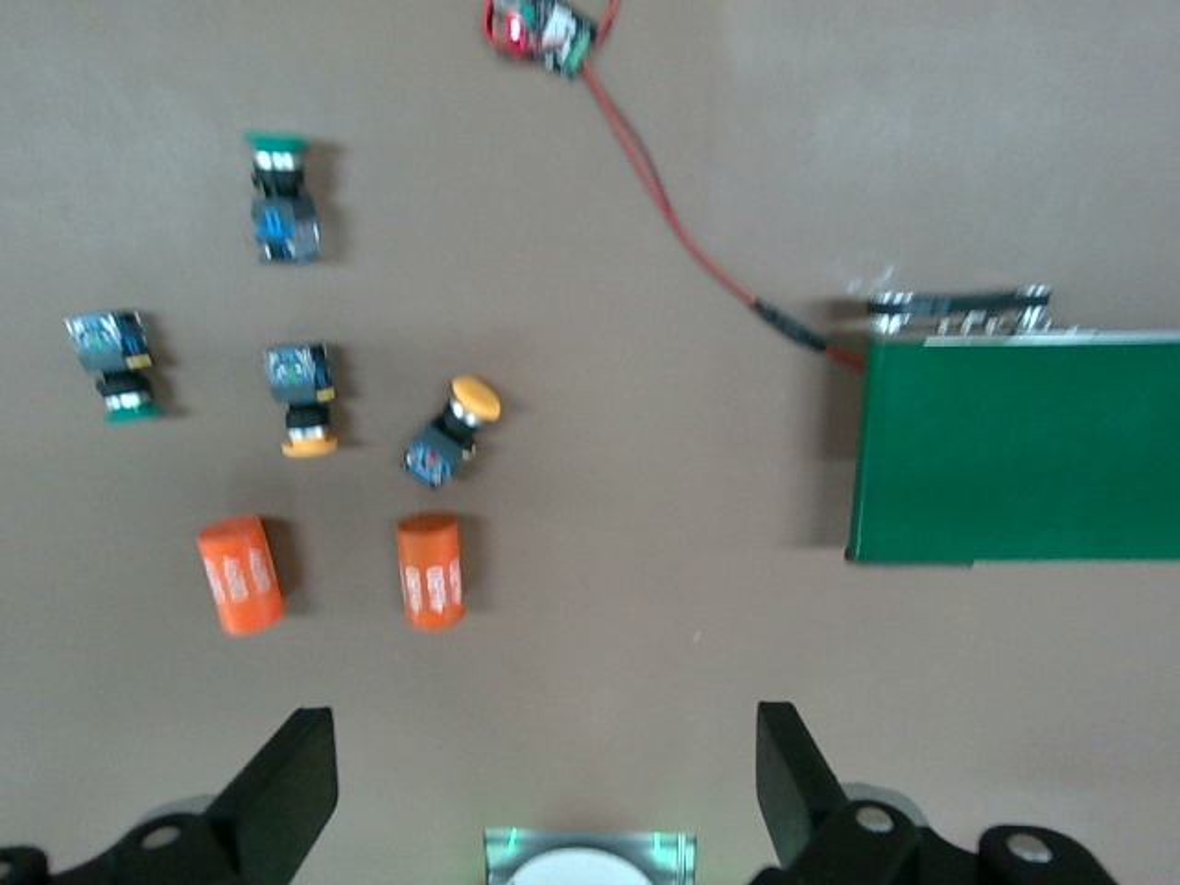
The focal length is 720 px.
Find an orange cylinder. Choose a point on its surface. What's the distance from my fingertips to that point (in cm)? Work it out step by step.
Where the fingertips would meet: at (551, 720), depth ≈ 16.4 cm
Orange cylinder: at (235, 552), depth ≈ 53.3 cm
Forward = object depth − fingertip depth = 53.3 − 16.4 = 36.9 cm
Right of the fingertips ≈ -26.0 cm
Down from the fingertips ≈ 1.4 cm
Distance = √(forward² + right² + down²) = √(36.9² + (-26.0)² + 1.4²) = 45.2 cm
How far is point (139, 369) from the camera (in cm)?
53.0
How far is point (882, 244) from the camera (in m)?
0.480
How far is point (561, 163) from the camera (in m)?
0.473
